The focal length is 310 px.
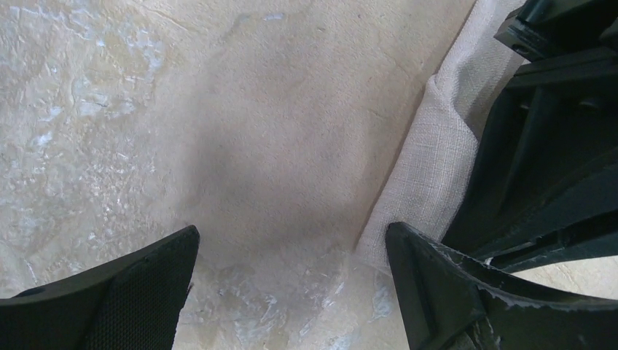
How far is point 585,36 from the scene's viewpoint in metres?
0.099

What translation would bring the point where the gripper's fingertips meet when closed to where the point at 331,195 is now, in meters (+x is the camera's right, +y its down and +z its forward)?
(0.017, -0.016, 0.015)

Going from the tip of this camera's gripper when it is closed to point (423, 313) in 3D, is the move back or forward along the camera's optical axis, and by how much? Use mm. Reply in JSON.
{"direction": "back", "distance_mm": 33}

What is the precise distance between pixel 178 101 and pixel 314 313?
129mm

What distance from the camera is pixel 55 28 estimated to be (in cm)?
12.7

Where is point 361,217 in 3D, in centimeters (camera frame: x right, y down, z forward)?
(2.6, 2.1, 16.9)

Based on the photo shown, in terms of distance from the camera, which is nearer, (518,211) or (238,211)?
(518,211)

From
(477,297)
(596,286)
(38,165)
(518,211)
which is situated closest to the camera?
(477,297)

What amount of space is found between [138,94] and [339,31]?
3.84 inches

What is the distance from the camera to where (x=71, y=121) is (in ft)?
0.437

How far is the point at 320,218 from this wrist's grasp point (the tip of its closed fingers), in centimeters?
2.0

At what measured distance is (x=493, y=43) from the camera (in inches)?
6.55

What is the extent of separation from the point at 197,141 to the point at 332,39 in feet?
0.266

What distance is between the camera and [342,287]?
0.173 m

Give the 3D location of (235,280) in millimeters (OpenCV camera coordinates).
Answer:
(-40, 52, 159)

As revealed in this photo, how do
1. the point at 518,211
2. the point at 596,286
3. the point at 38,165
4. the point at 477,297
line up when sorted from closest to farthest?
the point at 477,297
the point at 518,211
the point at 38,165
the point at 596,286

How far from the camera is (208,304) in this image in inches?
6.21

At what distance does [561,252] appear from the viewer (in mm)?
101

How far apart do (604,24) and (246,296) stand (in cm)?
17.5

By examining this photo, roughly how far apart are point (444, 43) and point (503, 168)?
0.079m

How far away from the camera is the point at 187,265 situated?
13.3cm

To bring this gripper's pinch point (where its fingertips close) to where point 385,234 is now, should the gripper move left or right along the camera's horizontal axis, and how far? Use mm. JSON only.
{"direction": "right", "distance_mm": 44}

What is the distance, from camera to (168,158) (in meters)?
0.144

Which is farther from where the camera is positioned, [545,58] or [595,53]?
[545,58]

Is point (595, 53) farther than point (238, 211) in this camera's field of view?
No

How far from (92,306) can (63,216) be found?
0.085 m

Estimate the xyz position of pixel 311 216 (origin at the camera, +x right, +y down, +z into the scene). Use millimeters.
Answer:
(-1, 20, 163)
